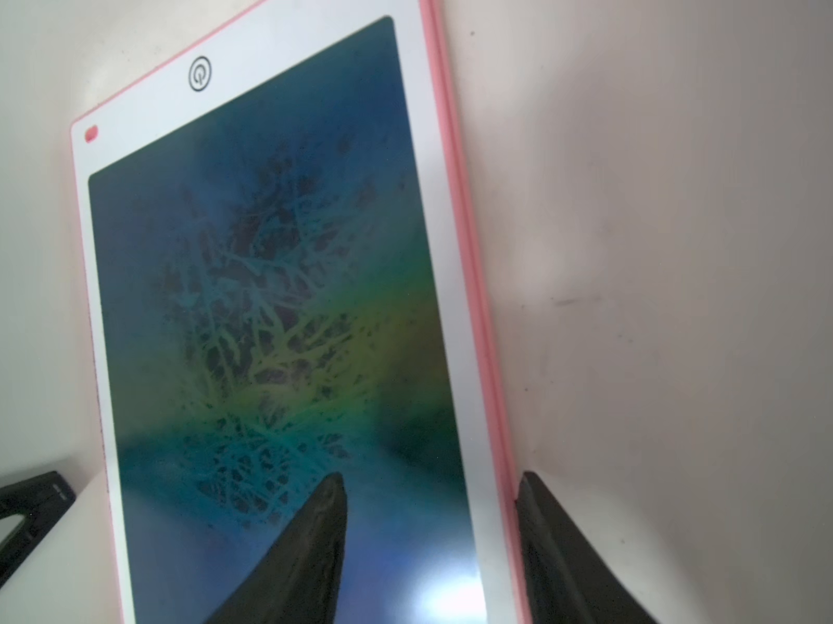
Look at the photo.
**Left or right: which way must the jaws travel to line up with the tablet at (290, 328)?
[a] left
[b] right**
[a]

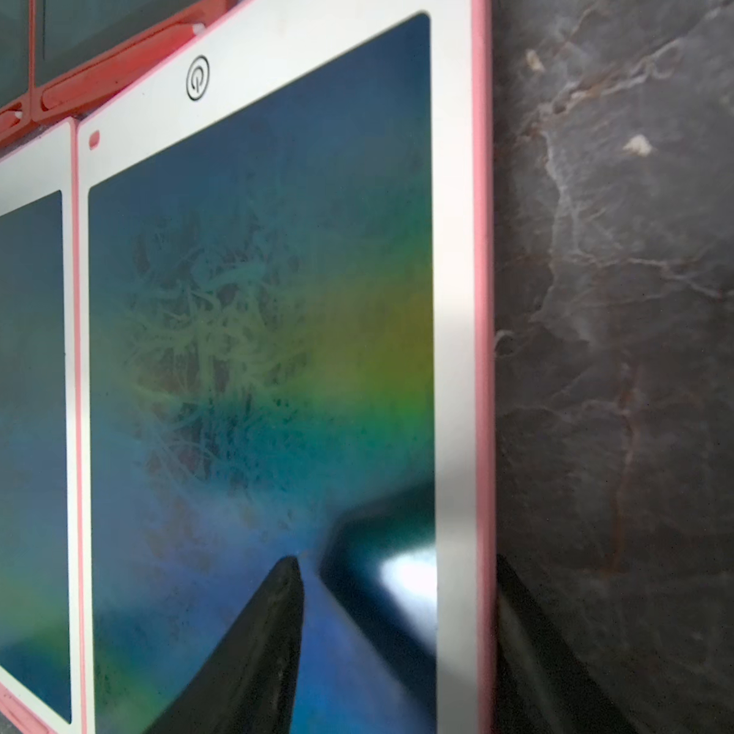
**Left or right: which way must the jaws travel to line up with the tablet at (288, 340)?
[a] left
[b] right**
[a]

